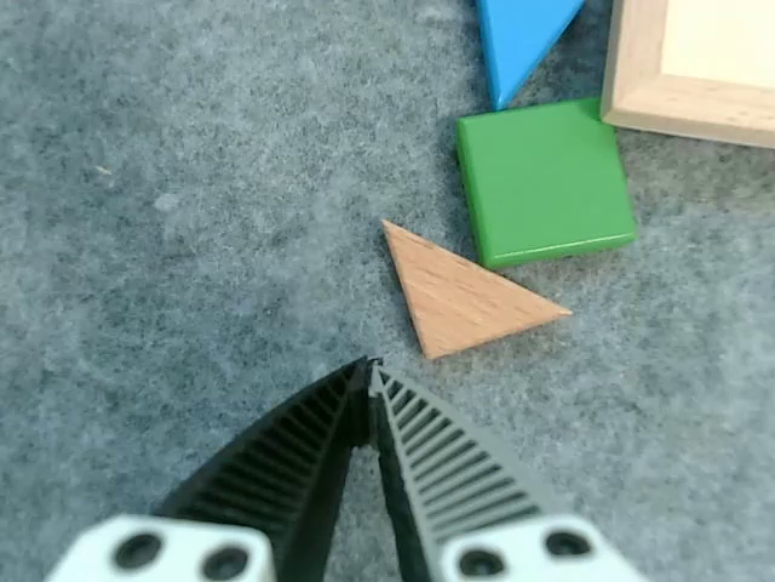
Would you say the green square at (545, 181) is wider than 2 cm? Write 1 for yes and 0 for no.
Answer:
1
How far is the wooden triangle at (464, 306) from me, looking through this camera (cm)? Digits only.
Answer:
13
